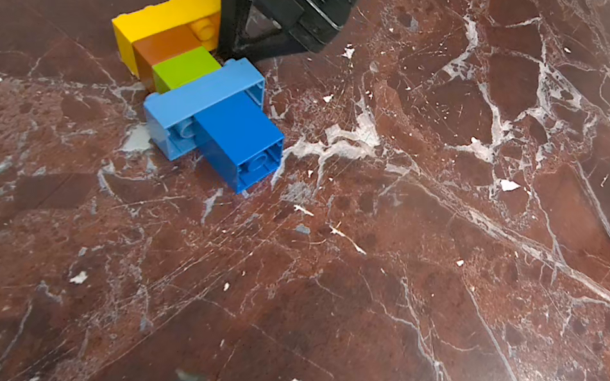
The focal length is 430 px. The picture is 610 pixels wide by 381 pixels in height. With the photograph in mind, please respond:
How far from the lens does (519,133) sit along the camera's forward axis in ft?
1.08

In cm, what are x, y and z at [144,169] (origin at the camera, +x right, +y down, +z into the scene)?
(-8.5, -1.3, 27.9)

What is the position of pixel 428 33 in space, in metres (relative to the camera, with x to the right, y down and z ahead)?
(0.111, -0.133, 0.369)

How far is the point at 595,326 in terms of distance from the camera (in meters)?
0.26

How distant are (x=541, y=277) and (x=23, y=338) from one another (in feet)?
0.92

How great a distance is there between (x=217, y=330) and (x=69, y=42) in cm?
19.5

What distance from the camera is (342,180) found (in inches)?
11.42

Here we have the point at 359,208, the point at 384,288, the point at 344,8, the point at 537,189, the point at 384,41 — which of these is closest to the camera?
the point at 344,8

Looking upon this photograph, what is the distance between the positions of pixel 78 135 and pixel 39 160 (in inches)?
0.83

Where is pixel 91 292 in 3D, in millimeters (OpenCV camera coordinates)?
(-96, 44, 248)

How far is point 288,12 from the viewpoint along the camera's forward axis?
22.9cm

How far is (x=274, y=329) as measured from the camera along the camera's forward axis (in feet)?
0.81

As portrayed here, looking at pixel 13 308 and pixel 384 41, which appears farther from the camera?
pixel 384 41

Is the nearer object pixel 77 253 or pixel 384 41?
pixel 77 253

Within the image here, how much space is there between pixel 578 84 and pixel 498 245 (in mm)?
211

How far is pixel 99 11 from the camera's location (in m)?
0.33

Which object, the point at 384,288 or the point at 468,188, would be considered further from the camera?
the point at 468,188

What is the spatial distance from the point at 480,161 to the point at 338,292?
146mm

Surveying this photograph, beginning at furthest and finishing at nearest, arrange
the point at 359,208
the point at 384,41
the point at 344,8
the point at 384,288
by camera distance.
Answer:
the point at 384,41, the point at 359,208, the point at 384,288, the point at 344,8

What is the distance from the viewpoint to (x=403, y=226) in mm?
280

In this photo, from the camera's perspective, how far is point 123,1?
1.098 ft

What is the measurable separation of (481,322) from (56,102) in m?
0.28

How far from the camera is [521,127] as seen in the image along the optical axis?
0.33m
